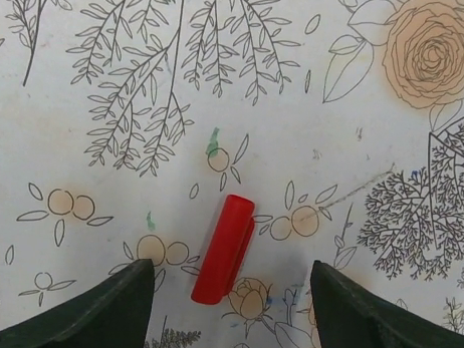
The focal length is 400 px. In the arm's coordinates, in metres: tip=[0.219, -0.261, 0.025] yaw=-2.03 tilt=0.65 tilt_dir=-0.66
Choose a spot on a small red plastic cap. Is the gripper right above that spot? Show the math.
Small red plastic cap: at (234, 231)
Where the gripper would land: (232, 269)
Error right in the picture ≈ 0.000 m
Error up in the picture ≈ 0.016 m
Picture right, in the arm's axes = (cos(yaw), sin(yaw)) = (cos(-2.03), sin(-2.03)) = (-0.443, -0.896)
Picture up, in the arm's axes = (-sin(yaw), cos(yaw)) = (0.896, -0.443)
Move = error right · picture right + error up · picture up = 0.000 · (-0.443, -0.896) + 0.016 · (0.896, -0.443) = (0.014, -0.007) m
Goal = tip + move = (0.219, -0.261) + (0.014, -0.007) = (0.233, -0.268) m
Distance to move = √(0.014² + (-0.007)²) = 0.016 m
Lined up (within 0.02 m)? 0.016 < 0.02, so yes
